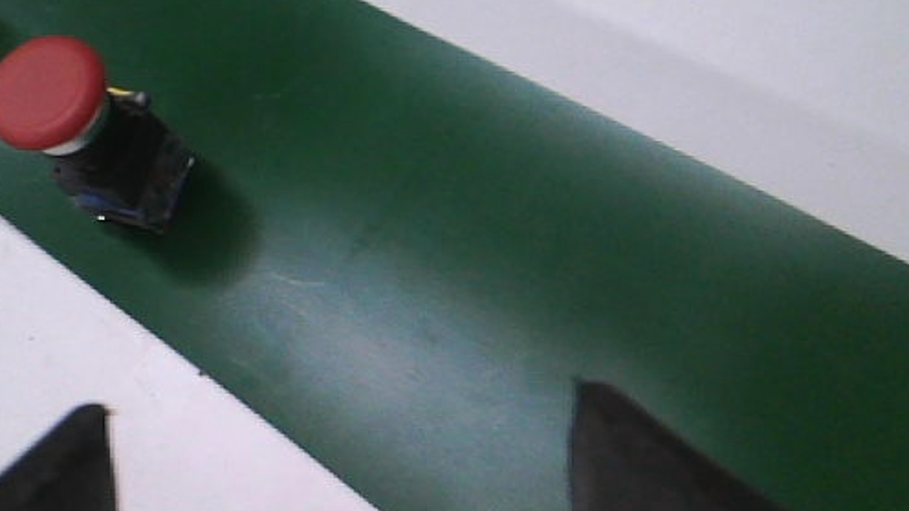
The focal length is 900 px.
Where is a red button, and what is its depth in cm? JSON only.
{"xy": [48, 90], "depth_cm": 26.0}
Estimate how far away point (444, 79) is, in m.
0.323
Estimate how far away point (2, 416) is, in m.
0.395
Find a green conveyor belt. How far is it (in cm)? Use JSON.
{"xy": [415, 242], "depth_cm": 30.3}
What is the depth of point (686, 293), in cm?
27.5
